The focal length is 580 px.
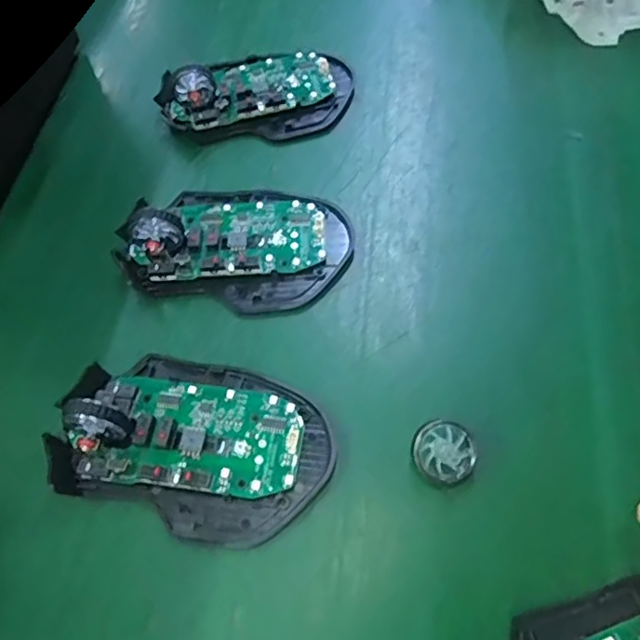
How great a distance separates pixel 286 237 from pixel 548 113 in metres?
0.178

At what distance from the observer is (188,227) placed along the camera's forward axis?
30.6 cm

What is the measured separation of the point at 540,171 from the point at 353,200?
10.6cm

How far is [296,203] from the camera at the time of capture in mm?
310

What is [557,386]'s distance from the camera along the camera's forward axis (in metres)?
0.262

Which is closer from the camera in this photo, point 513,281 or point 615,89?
point 513,281

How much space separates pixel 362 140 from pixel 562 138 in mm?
115

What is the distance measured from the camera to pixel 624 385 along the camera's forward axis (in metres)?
0.257

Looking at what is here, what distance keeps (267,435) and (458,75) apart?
0.841 ft

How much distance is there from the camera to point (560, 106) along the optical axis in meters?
0.350

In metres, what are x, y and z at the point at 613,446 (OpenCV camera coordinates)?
(0.124, 0.053, 0.247)

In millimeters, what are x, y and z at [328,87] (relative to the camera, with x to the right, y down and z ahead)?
(5, -141, 356)

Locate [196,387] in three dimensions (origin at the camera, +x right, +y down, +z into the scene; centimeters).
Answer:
(-5.4, 3.0, 25.8)

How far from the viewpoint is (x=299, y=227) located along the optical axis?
0.302 meters

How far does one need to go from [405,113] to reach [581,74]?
11.4 cm

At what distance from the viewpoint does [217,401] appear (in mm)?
256

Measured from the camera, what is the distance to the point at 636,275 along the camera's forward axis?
28.8 cm

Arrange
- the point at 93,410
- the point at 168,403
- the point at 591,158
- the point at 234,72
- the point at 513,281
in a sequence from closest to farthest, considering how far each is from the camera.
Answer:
the point at 93,410 < the point at 168,403 < the point at 513,281 < the point at 591,158 < the point at 234,72

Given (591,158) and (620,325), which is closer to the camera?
(620,325)

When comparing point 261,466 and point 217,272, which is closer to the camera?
point 261,466

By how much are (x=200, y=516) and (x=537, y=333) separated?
0.171m

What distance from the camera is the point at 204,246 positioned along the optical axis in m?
0.293

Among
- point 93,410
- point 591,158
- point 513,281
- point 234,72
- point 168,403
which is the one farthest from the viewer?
point 234,72
